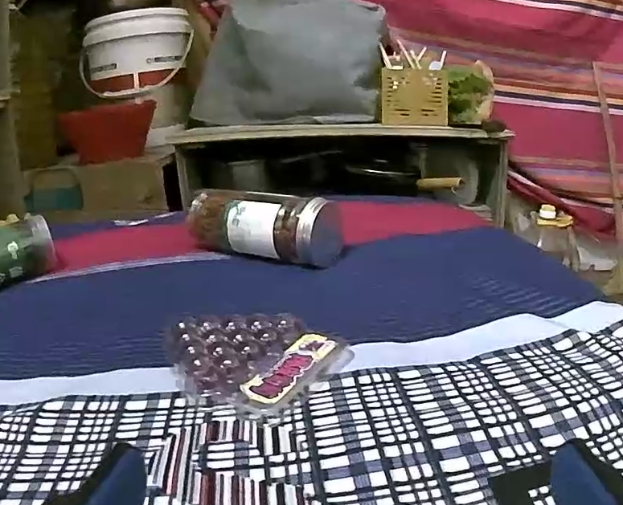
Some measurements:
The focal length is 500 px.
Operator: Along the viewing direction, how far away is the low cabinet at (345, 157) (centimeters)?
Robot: I'd say 119.4 cm.
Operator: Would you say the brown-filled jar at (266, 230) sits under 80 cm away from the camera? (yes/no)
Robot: Yes
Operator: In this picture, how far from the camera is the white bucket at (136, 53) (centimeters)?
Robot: Depth: 113.7 cm.
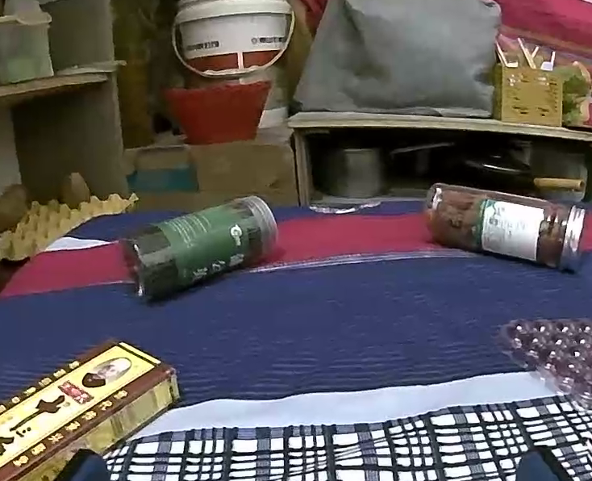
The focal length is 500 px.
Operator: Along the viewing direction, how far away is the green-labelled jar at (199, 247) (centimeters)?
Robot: I'd say 39.3 cm.
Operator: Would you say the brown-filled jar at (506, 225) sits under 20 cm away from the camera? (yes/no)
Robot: No
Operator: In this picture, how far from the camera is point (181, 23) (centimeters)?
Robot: Depth: 117.9 cm.
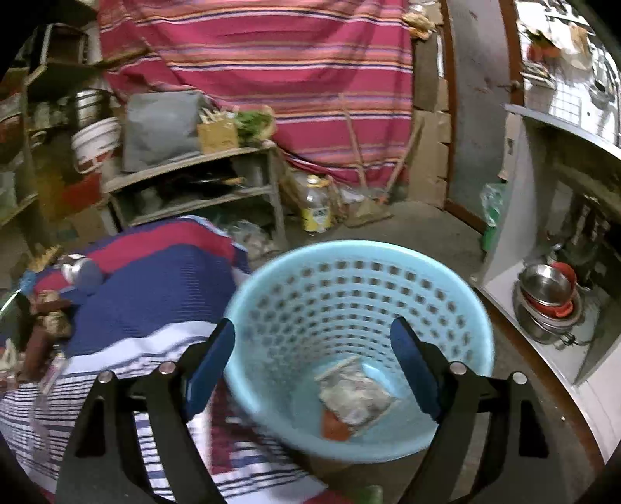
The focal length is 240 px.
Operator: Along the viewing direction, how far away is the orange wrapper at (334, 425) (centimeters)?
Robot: I'd say 29.8 cm.
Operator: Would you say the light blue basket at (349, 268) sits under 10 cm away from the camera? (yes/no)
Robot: No
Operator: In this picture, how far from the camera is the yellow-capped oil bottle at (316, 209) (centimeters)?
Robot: Depth: 122.3 cm.
